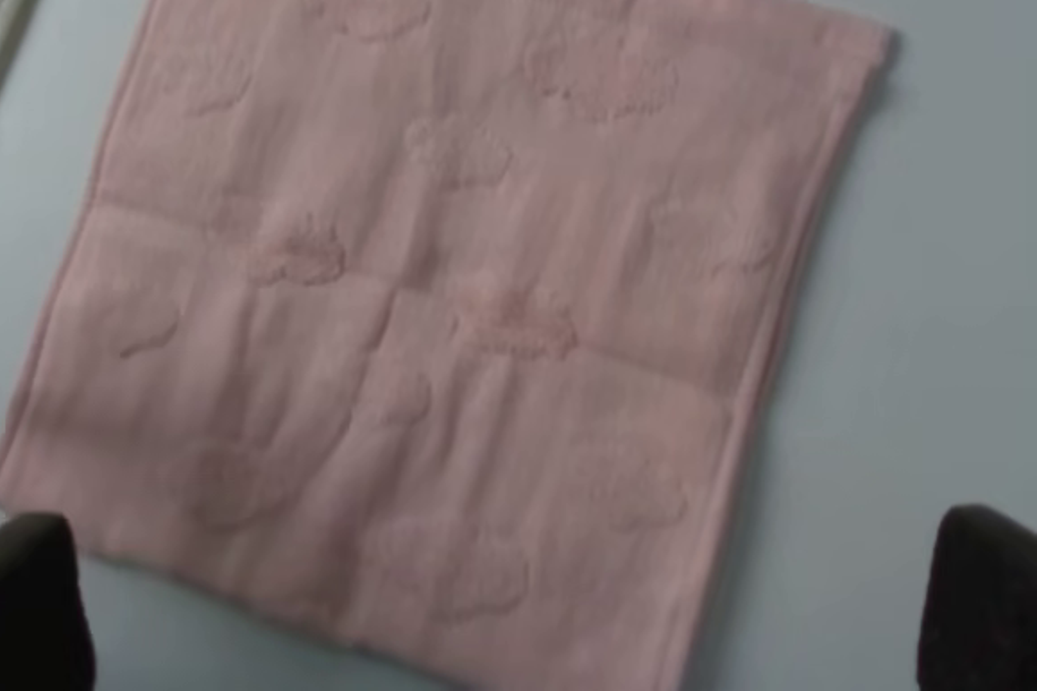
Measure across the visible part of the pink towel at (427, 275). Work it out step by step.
True size ≈ 24.5 cm
Endpoints: (96, 168), (764, 384)
Size in the image = √((764 − 96)² + (384 − 168)²) = 702 px
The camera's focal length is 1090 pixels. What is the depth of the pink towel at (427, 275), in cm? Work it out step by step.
Depth = focal length × true size ÷ size in the image = 1090 × 24.5 ÷ 702 = 38.0 cm
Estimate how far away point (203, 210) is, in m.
0.388
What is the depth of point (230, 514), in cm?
37.9
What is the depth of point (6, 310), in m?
0.396
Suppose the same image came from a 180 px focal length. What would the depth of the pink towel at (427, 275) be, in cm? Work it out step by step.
Depth = focal length × true size ÷ size in the image = 180 × 24.5 ÷ 702 = 6.3 cm
